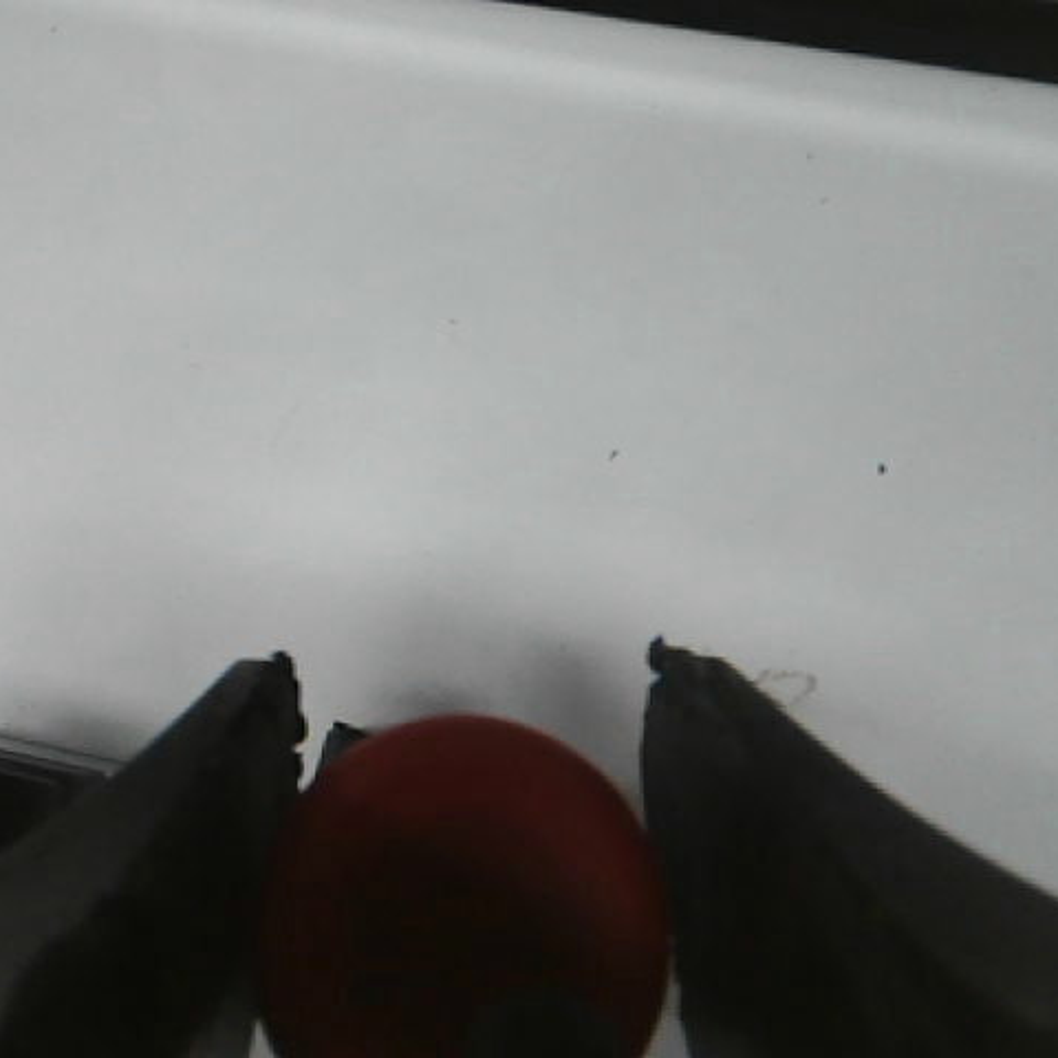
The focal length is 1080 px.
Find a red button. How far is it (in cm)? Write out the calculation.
Pixel: (463, 880)
Edge pixels: (270, 887), (660, 887)
Size in the image = 660 - 270 = 390 px
Real size: about 3.7 cm
Distance = focal length * real size / size in the image = 1080 * 3.7 / 390 = 10.2 cm
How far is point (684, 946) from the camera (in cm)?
10.7
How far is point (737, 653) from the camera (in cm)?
17.6
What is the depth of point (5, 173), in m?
0.21
